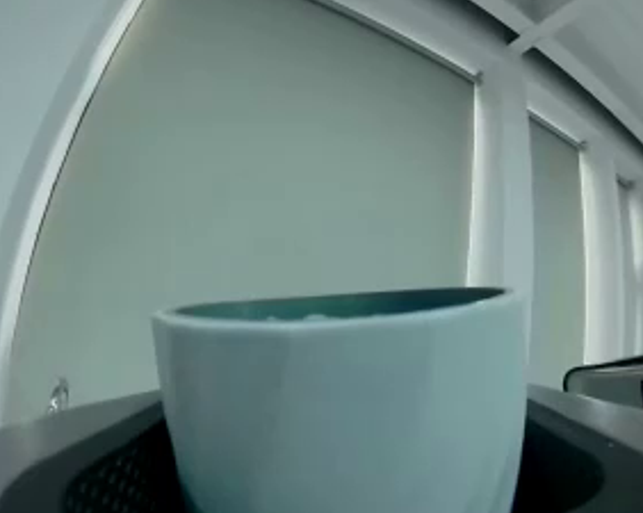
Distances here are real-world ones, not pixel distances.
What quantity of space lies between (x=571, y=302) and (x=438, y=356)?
209.7cm

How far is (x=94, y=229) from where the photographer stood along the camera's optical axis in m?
0.890

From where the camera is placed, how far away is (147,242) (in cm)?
94.3

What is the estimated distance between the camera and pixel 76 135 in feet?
2.896

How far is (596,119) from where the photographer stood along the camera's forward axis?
1680 millimetres

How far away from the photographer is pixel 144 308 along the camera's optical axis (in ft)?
3.032

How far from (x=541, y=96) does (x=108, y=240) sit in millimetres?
2068

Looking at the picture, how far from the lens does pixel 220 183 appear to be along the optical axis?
1.033 meters

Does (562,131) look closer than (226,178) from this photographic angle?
No

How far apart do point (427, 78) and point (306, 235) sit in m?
0.958

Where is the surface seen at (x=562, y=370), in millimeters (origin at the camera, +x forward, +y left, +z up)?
(1552, -1259, -642)

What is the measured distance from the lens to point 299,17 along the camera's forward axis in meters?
1.187

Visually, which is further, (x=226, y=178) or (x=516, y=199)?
(x=516, y=199)

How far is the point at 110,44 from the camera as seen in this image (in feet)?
3.003

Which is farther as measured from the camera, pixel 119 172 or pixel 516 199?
pixel 516 199

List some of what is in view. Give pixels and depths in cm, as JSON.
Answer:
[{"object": "pale teal cup", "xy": [352, 491], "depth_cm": 5.3}]

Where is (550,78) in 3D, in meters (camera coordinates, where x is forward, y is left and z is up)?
(1.516, -1.275, 0.984)

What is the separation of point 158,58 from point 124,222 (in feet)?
1.824
